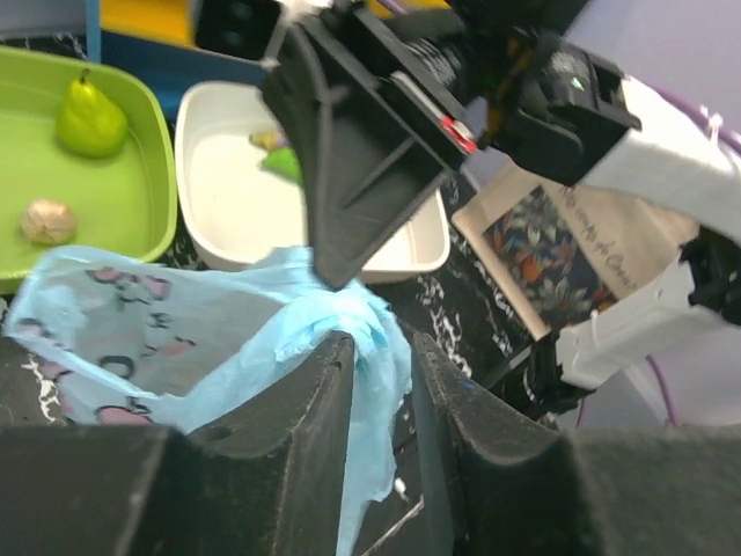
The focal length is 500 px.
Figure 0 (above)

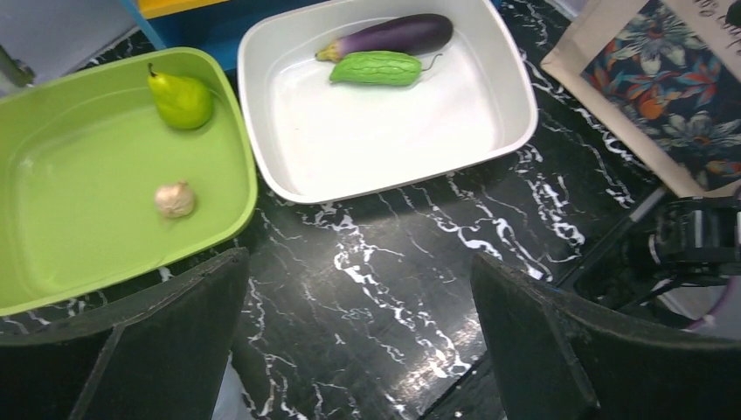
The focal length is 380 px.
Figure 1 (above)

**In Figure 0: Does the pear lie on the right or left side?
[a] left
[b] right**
a

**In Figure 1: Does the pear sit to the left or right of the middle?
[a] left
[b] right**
a

